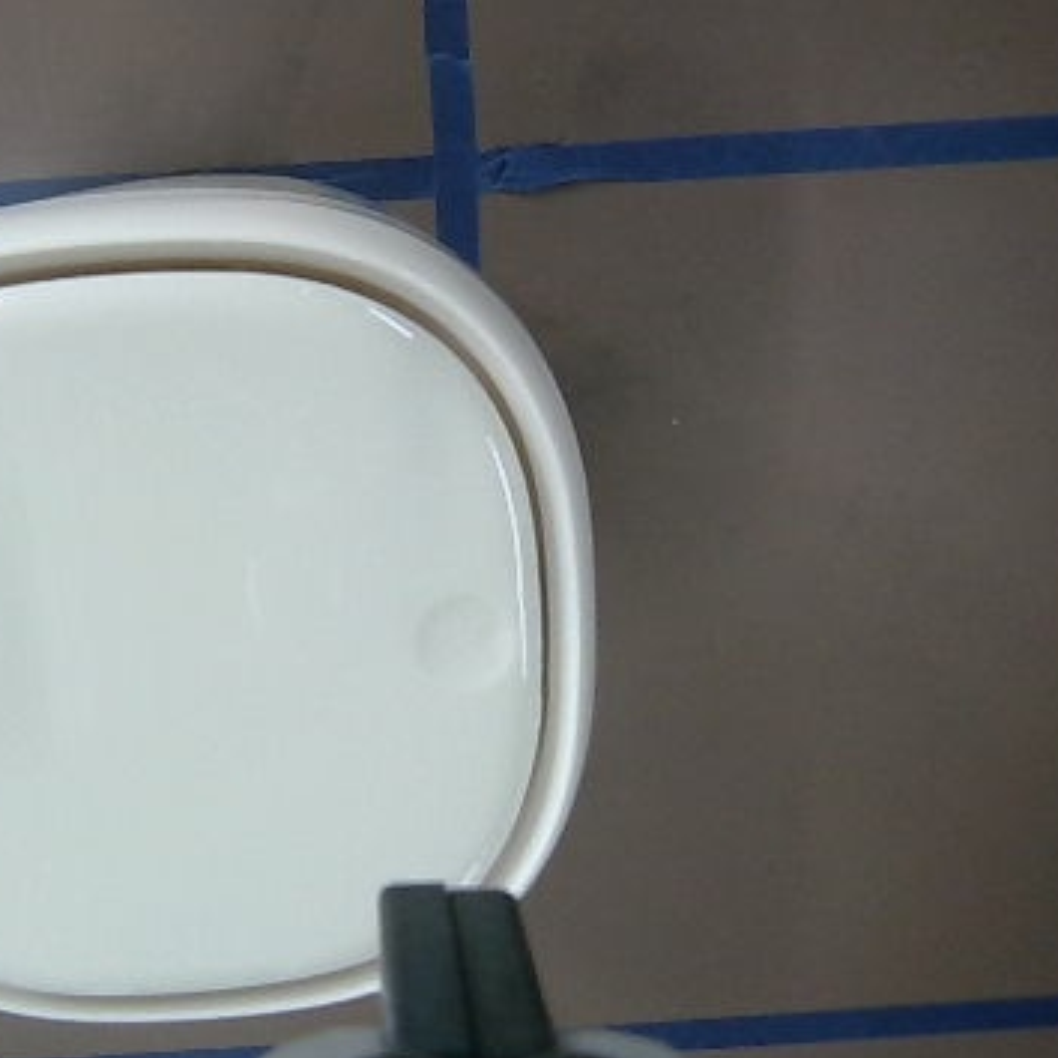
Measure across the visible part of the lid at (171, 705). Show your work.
True size ≈ 13.1 cm
Endpoints: (120, 191), (202, 1015)
Size in the image = √((202 - 120)² + (1015 - 191)²) = 828 px
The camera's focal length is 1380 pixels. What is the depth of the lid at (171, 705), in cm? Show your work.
Depth = focal length · true size / size in the image = 1380 · 13.1 / 828 = 21.8 cm
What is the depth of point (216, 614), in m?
0.206
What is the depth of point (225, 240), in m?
0.193
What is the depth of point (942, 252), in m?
0.332
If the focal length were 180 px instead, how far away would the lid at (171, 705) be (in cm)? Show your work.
Depth = focal length · true size / size in the image = 180 · 13.1 / 828 = 2.8 cm
